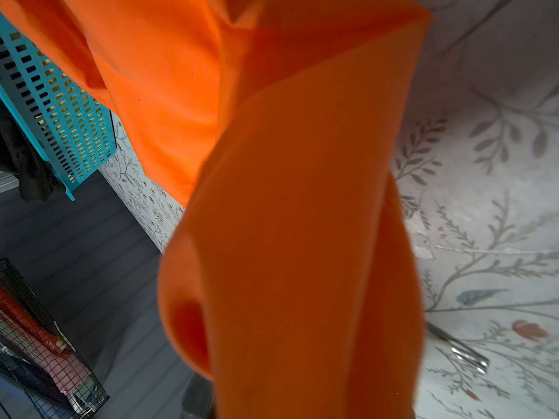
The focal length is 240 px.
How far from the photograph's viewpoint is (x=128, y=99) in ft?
0.53

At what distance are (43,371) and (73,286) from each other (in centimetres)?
19.5

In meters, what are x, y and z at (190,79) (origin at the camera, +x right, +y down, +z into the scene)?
(-0.049, -0.066, 0.123)

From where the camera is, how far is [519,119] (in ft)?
0.29

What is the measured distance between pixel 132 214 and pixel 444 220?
79.8 cm

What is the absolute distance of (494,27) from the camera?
8.1cm

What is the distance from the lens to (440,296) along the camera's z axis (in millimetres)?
150

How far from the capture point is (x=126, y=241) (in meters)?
0.68

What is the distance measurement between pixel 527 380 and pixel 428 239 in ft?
0.31

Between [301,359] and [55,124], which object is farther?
[55,124]

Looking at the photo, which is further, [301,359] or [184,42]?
[184,42]

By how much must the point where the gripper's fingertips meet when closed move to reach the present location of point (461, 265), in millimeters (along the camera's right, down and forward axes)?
(101, -22, 36)

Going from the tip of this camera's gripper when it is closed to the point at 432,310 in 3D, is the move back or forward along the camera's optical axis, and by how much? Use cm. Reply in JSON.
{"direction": "forward", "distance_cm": 6.3}

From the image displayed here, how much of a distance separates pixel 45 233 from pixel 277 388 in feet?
2.74

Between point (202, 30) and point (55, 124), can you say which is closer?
point (202, 30)

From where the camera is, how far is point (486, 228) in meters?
0.12

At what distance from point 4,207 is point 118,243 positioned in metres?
0.28

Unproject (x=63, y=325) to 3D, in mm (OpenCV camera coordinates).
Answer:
(-555, 277, 569)

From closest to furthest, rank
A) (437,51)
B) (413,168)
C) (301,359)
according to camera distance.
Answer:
1. (301,359)
2. (437,51)
3. (413,168)

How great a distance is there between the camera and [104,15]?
0.360ft

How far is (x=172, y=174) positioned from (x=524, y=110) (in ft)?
0.72

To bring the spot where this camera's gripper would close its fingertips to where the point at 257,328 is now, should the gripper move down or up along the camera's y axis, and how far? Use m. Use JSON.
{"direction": "up", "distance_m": 0.021}

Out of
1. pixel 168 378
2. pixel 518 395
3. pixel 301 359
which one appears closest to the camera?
pixel 301 359

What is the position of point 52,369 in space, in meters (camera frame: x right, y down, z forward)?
(-0.477, 0.313, 0.467)

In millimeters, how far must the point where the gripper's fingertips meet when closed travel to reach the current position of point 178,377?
749

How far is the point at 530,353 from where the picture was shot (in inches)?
5.26

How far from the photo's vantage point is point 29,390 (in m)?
0.45
